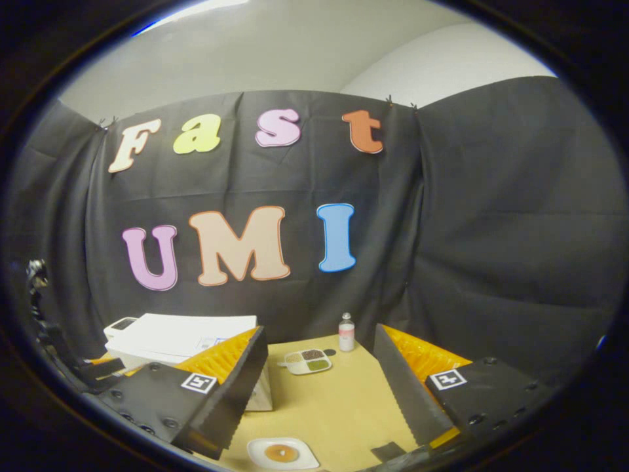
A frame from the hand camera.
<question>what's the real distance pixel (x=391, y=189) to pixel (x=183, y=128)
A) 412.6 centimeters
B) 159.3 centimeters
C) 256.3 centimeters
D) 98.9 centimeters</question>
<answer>D)</answer>
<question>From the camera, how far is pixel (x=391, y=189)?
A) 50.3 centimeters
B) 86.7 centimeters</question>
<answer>B)</answer>
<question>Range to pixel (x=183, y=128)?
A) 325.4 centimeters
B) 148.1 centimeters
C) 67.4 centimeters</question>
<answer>C)</answer>
